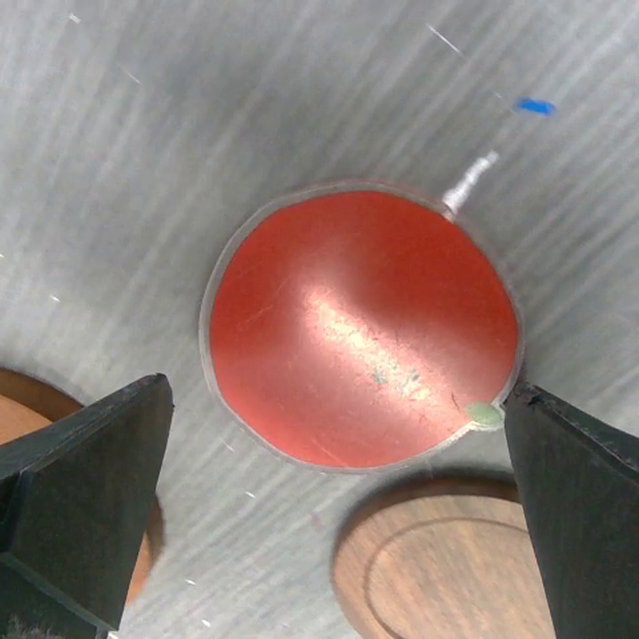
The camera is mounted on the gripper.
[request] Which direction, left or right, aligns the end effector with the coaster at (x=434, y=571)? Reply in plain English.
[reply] From the hand's current position, the coaster at (x=434, y=571) is to the right.
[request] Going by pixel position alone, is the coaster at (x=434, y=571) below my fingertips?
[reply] Yes.
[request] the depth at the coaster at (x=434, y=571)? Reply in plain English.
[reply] Seen from the camera, the coaster at (x=434, y=571) lies at a depth of 17.7 centimeters.
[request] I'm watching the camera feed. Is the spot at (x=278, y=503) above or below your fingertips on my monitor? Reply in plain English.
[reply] The spot at (x=278, y=503) appears below the fingertips in the photo.
